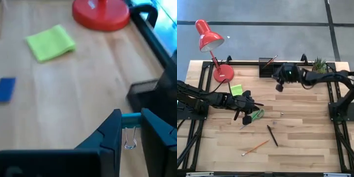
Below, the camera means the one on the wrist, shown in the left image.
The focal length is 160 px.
How much farther off is the blue binder clip at [130, 117] than pixel [54, 153]?
=> 0.063 metres farther.
I want the one farther from the camera, pixel [137, 96] or pixel [78, 64].
=> It's pixel [78, 64].
Is pixel [28, 111] farther from the camera than pixel [8, 67], or is it the other way around?
=> pixel [8, 67]
